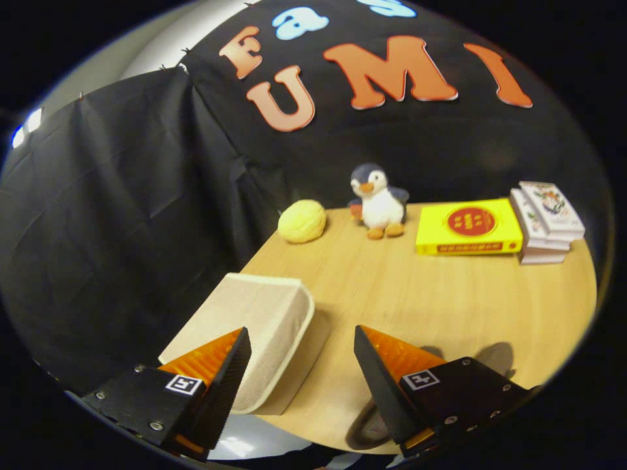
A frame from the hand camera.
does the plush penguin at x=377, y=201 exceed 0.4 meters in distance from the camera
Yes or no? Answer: Yes.
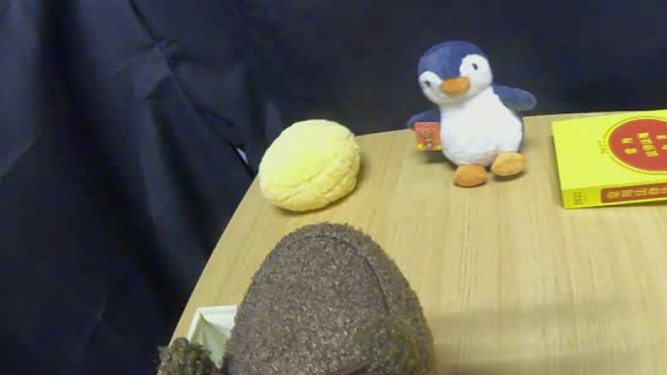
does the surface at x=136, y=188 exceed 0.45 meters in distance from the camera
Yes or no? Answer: Yes.
